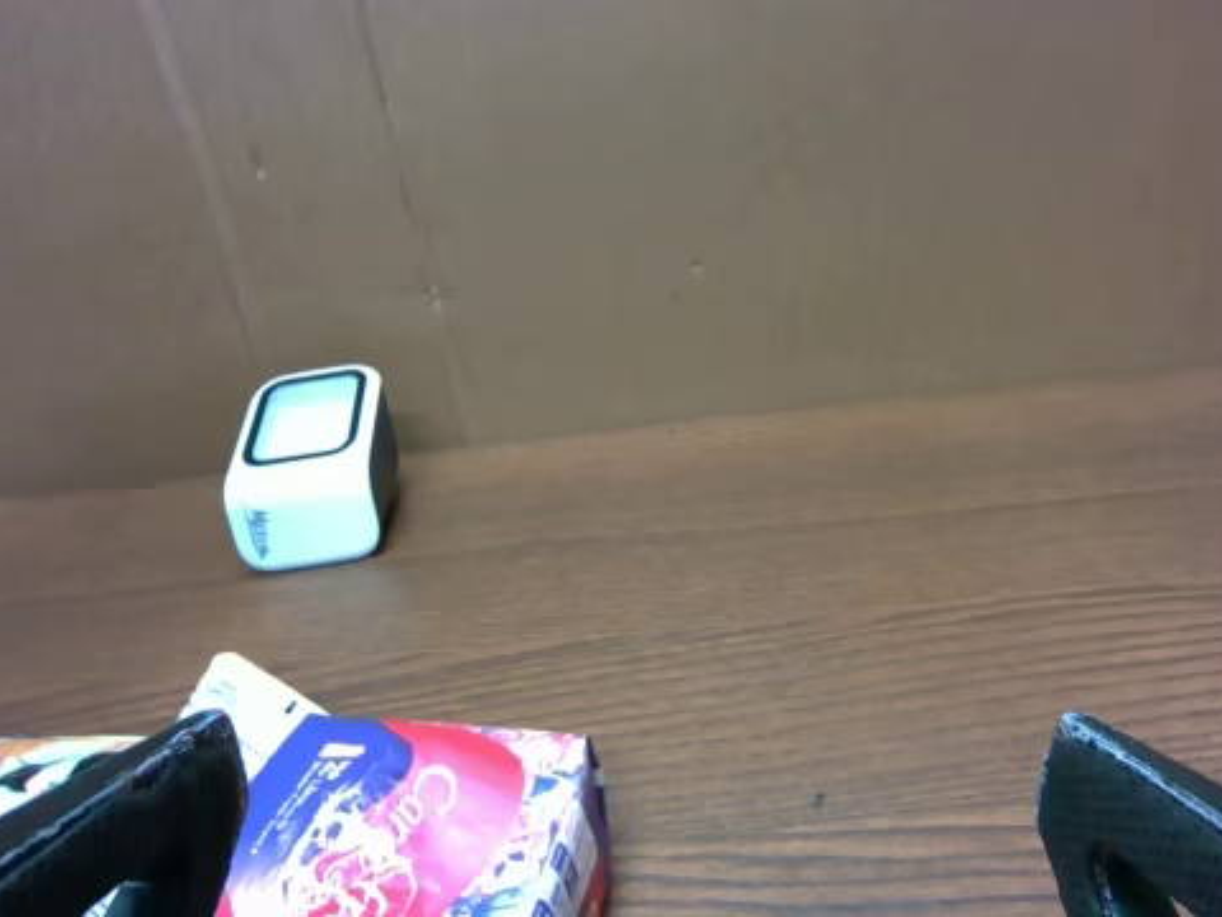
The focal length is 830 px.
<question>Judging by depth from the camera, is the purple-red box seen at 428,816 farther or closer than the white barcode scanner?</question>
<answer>closer</answer>
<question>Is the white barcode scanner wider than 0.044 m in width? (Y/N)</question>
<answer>Y</answer>
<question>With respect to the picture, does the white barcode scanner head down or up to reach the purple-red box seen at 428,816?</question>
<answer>down</answer>
